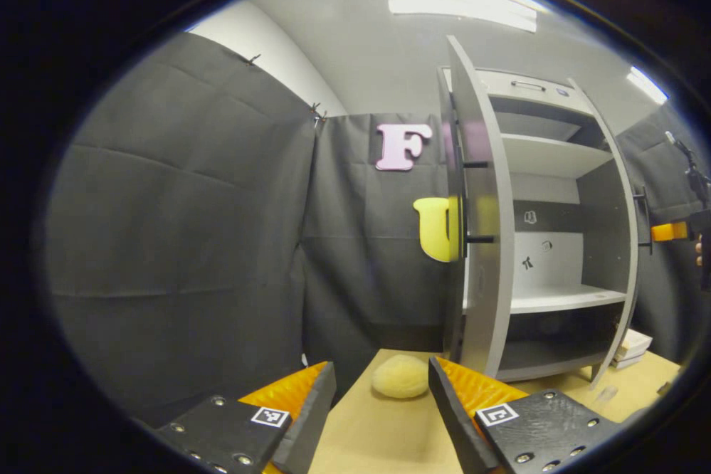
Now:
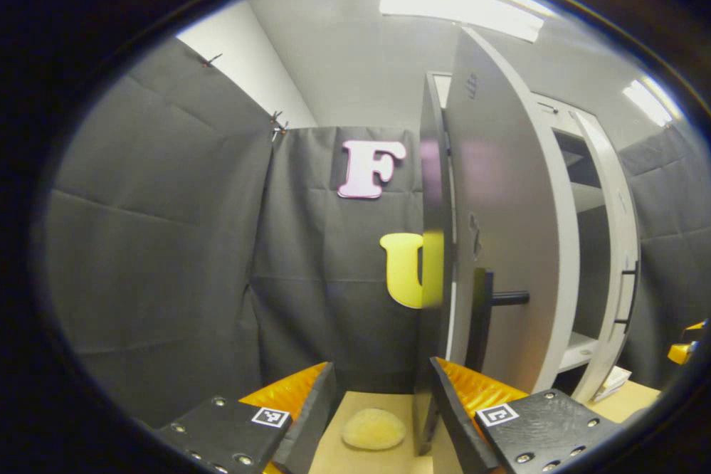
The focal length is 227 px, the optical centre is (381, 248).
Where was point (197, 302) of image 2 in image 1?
[253, 253]
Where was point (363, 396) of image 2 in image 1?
[394, 351]
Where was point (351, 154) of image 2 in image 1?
[385, 135]
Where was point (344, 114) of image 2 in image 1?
[373, 103]
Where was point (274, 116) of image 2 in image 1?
[313, 107]
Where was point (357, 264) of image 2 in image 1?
[394, 224]
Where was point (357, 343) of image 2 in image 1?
[393, 294]
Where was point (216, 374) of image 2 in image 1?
[261, 320]
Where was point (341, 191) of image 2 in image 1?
[378, 165]
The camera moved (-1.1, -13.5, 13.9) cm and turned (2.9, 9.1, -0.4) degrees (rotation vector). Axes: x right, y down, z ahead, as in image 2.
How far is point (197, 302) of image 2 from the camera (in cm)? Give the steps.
Match in image 1: (253, 253)
Lens distortion: too large to triangulate
Depth ≈ 49.6 cm
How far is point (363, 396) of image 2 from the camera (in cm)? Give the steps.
Match in image 1: (394, 351)
Lens distortion: too large to triangulate
Depth ≈ 76.8 cm
